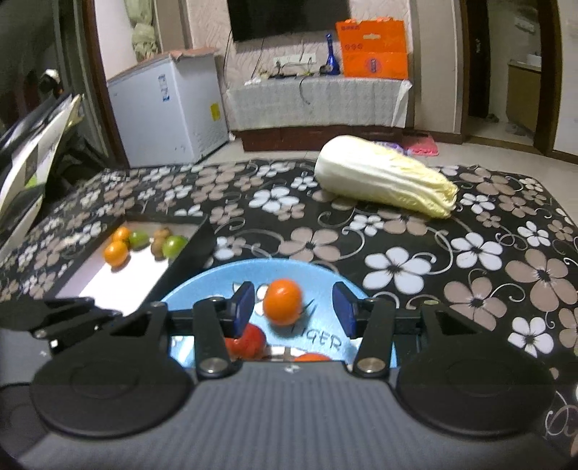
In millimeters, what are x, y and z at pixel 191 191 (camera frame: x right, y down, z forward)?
(-195, -59, 488)

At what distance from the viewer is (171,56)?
1.423 metres

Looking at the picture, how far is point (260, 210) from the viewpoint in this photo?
0.396 meters

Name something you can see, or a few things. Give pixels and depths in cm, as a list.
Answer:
- cabbage (382, 186): 33.7 cm

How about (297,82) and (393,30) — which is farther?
(297,82)

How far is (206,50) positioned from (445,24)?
1831 millimetres

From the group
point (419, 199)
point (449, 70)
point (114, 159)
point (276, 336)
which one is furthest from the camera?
point (114, 159)

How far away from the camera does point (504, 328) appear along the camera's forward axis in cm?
17.7

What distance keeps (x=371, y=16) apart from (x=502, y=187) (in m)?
1.840

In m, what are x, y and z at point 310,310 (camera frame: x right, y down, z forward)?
(0.015, 0.077, 0.228)

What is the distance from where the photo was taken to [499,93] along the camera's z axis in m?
2.234

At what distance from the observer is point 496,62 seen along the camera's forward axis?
2.033 meters

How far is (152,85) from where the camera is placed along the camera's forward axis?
1.575m

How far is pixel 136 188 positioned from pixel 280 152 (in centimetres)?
143.7

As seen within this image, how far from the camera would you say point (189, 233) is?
0.335 metres

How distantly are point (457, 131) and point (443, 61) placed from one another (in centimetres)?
57.2

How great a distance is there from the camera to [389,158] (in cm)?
33.6

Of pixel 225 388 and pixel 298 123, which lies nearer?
pixel 225 388
